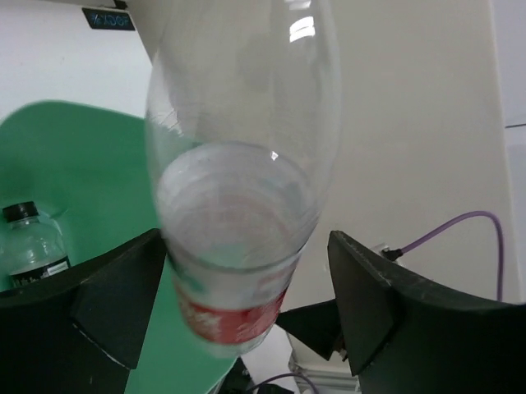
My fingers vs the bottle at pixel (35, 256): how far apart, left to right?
Left: 23.2 cm
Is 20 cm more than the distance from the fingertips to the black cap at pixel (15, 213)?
Nope
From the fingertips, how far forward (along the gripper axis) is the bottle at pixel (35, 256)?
Around 8.6 cm
